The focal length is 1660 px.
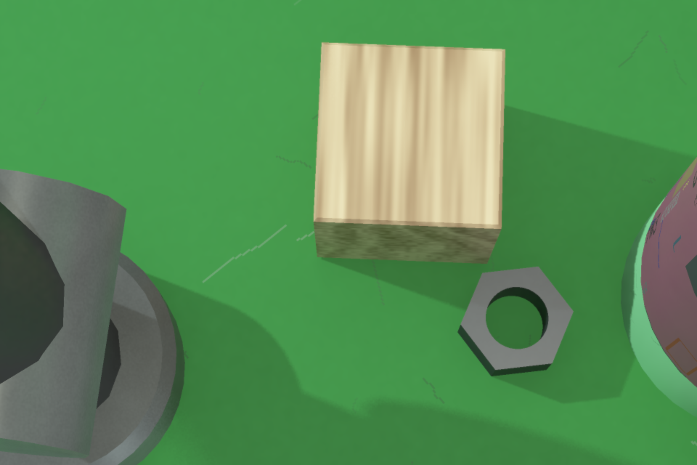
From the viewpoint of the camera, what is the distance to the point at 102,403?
0.52 meters

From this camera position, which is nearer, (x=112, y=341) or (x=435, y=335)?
(x=112, y=341)

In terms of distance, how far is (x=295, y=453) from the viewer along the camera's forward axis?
0.55 metres

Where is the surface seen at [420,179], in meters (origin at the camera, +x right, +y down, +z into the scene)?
(0.022, -0.016, 0.508)

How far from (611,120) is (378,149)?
0.10 m

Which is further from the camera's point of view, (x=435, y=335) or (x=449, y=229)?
(x=435, y=335)

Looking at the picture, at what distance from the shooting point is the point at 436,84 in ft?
1.69

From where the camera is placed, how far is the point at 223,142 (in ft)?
1.87

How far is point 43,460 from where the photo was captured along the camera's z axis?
0.51 meters

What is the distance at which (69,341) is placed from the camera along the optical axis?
0.42 m

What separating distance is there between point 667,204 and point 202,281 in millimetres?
160

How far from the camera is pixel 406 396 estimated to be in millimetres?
552

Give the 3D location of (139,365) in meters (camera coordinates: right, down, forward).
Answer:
(-0.065, 0.042, 0.519)

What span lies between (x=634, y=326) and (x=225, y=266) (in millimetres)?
138

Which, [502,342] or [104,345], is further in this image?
[502,342]

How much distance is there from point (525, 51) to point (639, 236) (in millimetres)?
78

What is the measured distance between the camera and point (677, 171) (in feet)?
1.86
